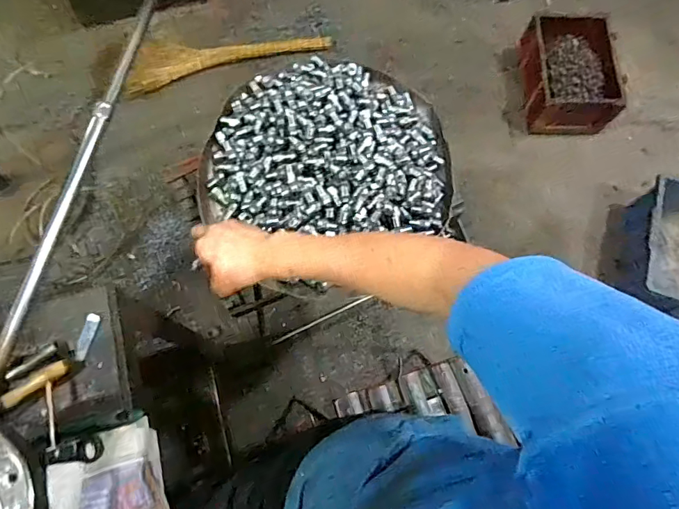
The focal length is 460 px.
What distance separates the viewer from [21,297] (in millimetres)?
471

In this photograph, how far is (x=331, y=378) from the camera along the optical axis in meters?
1.258

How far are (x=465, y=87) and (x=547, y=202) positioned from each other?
1.598 feet

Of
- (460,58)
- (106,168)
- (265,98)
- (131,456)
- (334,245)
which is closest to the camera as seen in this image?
(334,245)

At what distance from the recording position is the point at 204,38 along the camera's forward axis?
161.8cm

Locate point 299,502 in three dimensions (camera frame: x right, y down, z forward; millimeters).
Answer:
(-45, 281, 521)

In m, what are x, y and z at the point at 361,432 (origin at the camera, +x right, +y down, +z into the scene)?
(0.026, 0.215, 0.554)

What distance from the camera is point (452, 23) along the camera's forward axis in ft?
5.329

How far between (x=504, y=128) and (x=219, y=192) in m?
1.198

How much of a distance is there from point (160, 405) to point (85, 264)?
596 mm

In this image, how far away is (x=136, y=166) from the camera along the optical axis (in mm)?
1492

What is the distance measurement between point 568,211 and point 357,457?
48.93 inches

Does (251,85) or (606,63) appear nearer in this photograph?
(251,85)

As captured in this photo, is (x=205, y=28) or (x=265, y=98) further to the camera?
(x=205, y=28)

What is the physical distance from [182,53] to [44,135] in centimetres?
52.4

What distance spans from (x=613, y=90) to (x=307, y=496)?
152.1 centimetres

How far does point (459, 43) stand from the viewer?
5.240 ft

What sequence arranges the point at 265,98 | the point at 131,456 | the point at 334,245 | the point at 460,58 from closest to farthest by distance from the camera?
the point at 334,245
the point at 131,456
the point at 265,98
the point at 460,58

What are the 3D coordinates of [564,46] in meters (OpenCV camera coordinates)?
(0.703, -0.649, 1.435)

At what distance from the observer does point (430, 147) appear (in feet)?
2.372

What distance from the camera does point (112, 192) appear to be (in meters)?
1.450

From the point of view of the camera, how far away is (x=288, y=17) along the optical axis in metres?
1.656

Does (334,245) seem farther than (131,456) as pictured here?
No
